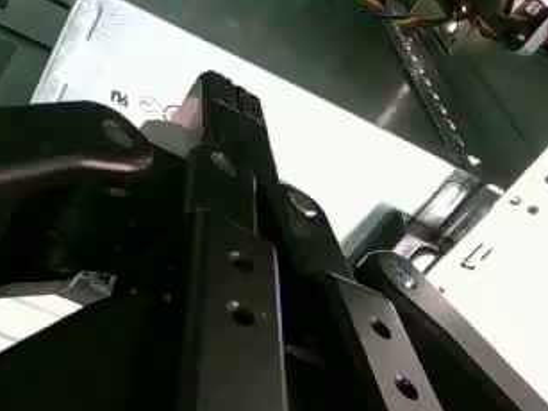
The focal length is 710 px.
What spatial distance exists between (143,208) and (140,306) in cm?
2.5

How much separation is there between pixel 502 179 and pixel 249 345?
0.17 m

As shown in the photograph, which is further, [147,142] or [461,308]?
[461,308]

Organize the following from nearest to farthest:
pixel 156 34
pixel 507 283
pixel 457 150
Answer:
1. pixel 156 34
2. pixel 457 150
3. pixel 507 283

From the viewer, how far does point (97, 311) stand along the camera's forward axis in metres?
0.08

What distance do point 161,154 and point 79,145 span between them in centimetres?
2.1

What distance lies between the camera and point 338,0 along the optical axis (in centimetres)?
32.0

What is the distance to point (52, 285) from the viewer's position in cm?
10.4

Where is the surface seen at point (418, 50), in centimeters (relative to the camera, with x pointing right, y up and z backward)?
(6.3, 6.9, -32.0)

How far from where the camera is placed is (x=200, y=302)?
0.08 m

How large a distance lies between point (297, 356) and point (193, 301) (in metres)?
0.02

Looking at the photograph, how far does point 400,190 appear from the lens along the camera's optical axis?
236 millimetres

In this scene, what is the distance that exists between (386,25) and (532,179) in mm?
133

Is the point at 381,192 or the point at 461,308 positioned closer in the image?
the point at 381,192

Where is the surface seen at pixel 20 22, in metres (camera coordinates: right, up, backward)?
(-0.129, 0.093, -0.342)

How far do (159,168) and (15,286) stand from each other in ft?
0.10

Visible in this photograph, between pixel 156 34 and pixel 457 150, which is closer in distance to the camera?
pixel 156 34

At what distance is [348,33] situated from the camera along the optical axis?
291 millimetres

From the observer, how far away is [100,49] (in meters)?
0.20

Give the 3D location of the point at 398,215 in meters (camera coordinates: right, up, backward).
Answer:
(0.040, -0.003, -0.241)

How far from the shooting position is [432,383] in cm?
11.1

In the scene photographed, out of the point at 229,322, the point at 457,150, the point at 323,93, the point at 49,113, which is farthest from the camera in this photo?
the point at 457,150

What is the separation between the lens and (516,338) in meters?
0.51
